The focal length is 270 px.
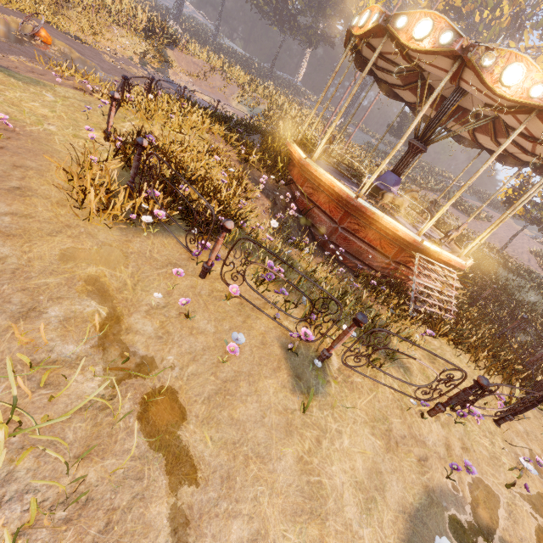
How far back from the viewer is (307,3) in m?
36.6

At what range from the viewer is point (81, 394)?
2.14 m

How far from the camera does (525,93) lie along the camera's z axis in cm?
538

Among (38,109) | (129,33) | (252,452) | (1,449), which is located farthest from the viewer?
(129,33)

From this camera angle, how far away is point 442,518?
2920 mm

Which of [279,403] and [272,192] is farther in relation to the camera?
[272,192]

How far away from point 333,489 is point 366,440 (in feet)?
2.59

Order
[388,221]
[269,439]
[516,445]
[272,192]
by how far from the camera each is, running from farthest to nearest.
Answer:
[272,192]
[388,221]
[516,445]
[269,439]

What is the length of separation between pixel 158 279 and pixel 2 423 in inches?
79.6

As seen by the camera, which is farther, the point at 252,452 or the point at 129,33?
the point at 129,33

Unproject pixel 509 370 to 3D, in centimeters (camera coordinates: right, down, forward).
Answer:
(573, 238, 653)

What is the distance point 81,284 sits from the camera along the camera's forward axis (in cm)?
284

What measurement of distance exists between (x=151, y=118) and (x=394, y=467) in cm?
836

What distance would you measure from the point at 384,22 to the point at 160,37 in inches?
743

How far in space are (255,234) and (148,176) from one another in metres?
2.41

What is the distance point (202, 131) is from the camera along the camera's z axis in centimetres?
755

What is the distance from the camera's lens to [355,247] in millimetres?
7996

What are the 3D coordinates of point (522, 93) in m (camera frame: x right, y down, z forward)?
(4.98, -3.53, 5.39)

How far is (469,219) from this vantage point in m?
10.7

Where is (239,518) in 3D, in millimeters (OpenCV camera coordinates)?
(-242, 1882, 2066)

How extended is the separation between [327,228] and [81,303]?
6.67m

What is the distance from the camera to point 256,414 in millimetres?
2750

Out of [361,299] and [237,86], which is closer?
[361,299]
